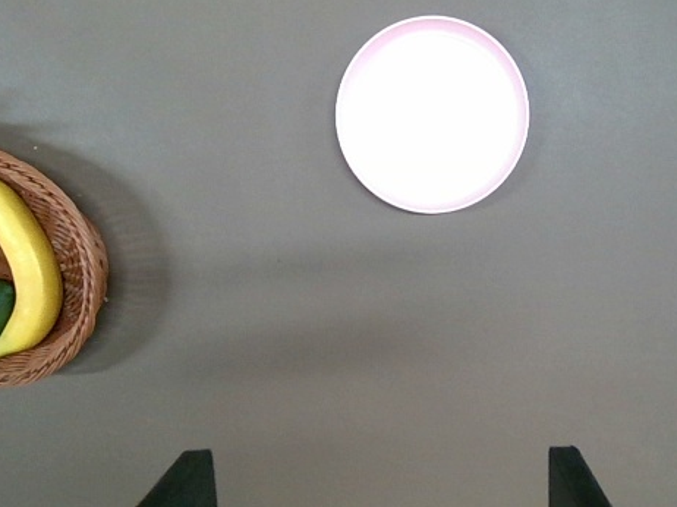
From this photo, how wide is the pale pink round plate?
~197 mm
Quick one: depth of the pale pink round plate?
~590 mm
